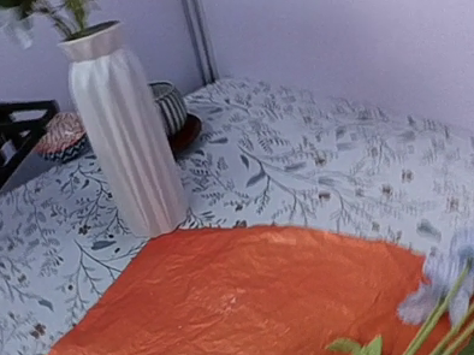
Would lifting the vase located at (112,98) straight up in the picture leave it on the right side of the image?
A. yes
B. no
B
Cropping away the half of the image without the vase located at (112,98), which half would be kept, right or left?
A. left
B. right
A
